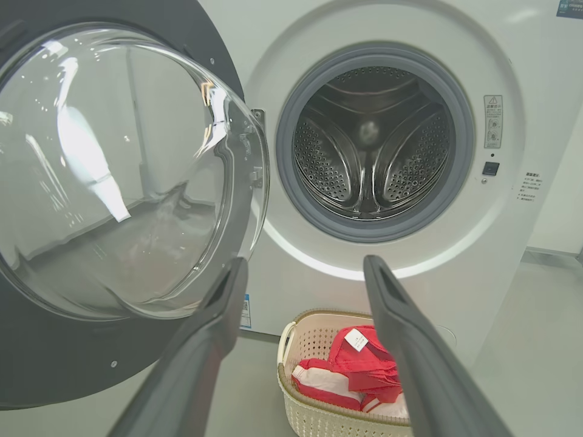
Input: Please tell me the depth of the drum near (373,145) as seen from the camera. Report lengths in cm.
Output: 78.2 centimeters
